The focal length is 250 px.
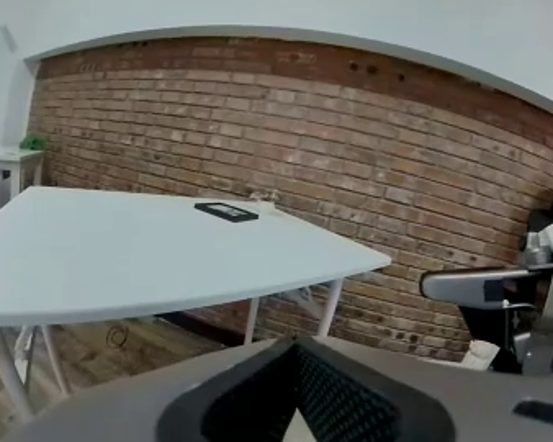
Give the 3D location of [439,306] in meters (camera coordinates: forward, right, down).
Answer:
(0.906, 0.691, 0.376)

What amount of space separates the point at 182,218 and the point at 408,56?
0.94 metres

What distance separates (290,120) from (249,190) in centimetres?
33.8

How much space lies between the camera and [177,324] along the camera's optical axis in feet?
4.06

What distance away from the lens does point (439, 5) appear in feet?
1.95

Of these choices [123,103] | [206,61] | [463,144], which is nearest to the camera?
[463,144]

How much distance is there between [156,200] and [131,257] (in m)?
0.41

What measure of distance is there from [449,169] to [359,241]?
1.509ft

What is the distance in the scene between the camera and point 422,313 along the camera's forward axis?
92.9 cm

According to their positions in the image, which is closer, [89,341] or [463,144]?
[463,144]

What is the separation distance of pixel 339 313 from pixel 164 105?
4.152 feet

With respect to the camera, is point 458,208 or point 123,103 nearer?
point 458,208

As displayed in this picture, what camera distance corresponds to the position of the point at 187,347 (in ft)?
3.62

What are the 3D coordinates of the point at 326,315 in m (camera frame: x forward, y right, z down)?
(0.690, 0.144, 0.277)

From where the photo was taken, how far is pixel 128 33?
91.9cm

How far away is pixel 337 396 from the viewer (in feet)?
0.24

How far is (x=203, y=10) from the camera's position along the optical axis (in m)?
0.81

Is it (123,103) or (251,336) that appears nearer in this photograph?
(251,336)

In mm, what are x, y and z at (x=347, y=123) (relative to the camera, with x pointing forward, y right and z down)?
(890, 276, -379)

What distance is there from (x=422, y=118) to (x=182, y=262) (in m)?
0.96

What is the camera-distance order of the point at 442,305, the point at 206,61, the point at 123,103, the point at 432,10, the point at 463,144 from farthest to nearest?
the point at 123,103, the point at 206,61, the point at 442,305, the point at 463,144, the point at 432,10

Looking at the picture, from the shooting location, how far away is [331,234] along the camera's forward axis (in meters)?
0.70

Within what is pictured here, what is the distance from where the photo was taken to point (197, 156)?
3.500ft
